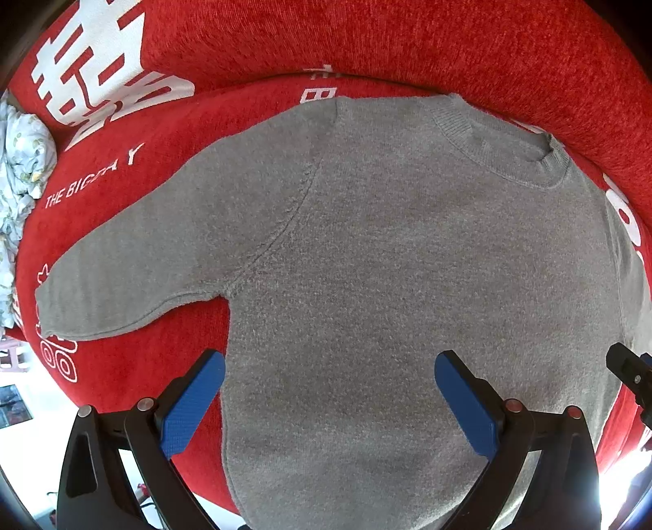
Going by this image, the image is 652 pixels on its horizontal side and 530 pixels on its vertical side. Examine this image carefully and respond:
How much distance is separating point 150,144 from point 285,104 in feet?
0.534

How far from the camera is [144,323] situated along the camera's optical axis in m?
0.183

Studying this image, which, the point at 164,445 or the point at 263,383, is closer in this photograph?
the point at 164,445

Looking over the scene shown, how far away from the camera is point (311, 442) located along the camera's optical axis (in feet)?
0.469

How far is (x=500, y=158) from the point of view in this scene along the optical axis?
0.166m

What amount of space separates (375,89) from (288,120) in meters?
0.094

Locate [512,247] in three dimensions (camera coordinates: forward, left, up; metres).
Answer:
(0.155, -0.145, 0.023)

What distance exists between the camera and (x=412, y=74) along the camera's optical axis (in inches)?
6.56

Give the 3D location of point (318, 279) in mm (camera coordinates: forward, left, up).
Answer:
(161, 4, -1)

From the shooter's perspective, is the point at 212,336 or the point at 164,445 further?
the point at 212,336

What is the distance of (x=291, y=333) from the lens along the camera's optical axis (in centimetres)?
15.7

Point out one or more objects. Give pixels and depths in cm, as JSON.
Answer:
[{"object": "flat grey sweater", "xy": [387, 285], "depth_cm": 15.7}, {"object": "red sofa seat", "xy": [135, 354], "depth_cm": 18.6}]

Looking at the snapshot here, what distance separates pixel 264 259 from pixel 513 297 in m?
0.185

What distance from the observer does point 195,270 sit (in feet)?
0.577

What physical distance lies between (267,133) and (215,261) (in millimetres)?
117

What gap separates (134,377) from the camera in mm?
184

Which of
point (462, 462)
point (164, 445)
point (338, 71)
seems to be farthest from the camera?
point (338, 71)

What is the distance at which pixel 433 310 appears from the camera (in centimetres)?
15.2
